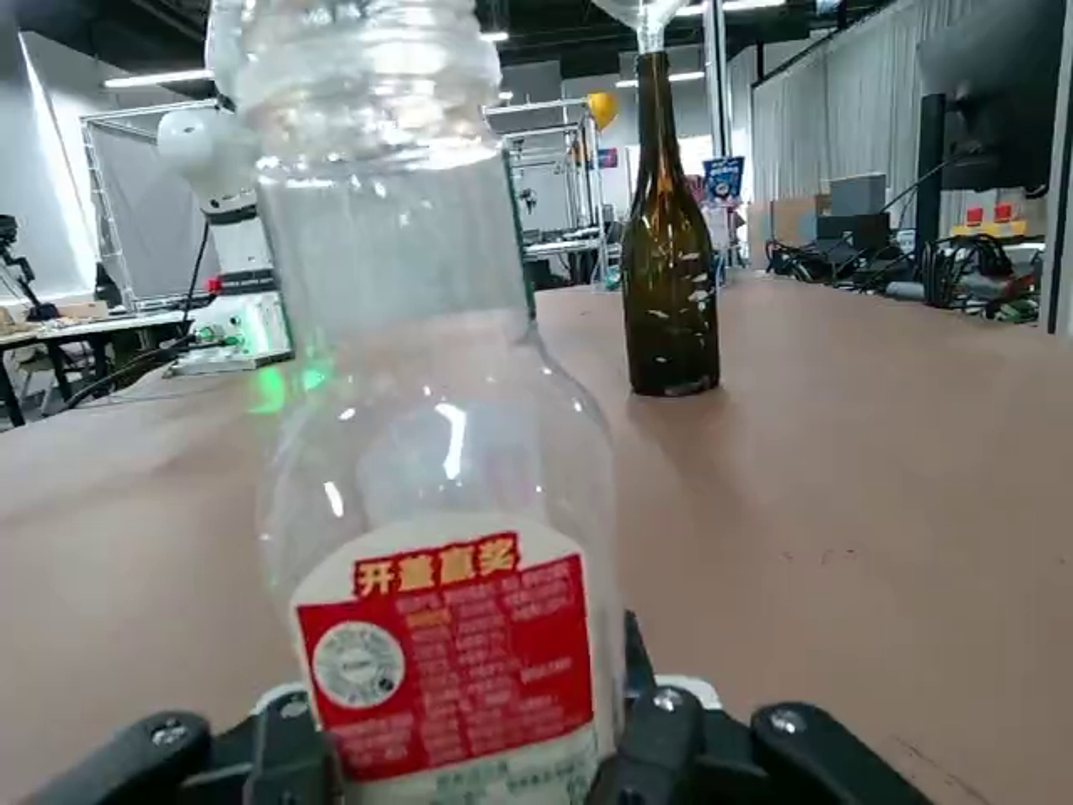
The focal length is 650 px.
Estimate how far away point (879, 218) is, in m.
1.409
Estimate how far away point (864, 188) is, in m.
1.416
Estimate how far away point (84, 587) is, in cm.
35.5
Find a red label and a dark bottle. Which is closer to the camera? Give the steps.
Red label: at (460, 666), depth ≈ 9.3 cm
Dark bottle: at (668, 277), depth ≈ 56.5 cm
Compare the depths: 9.3 < 56.5
Closer: red label
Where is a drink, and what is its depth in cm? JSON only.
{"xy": [438, 510], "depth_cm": 9.0}
